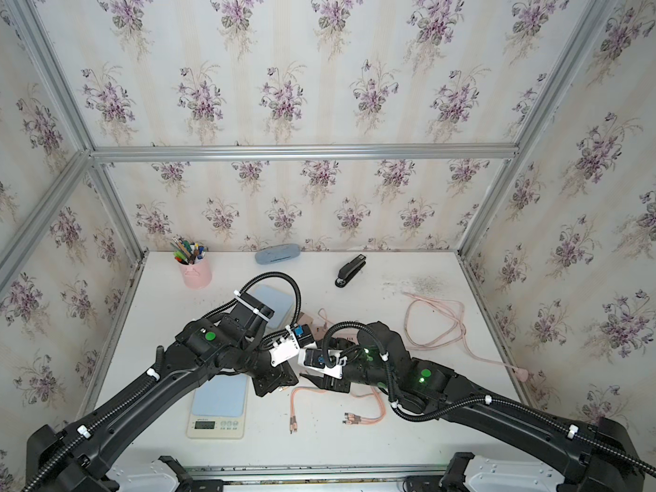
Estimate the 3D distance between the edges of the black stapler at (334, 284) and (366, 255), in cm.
14.9
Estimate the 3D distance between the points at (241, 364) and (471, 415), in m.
0.364
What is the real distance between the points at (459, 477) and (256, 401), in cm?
47.4
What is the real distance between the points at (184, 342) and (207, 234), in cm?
74.4
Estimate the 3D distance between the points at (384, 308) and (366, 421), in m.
0.365
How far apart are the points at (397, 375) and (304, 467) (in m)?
0.398
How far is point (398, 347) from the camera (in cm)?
55.1
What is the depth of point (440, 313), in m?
1.060
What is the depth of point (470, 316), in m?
1.060
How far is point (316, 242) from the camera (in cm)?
124.0
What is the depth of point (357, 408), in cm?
87.0
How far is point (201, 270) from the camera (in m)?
1.048
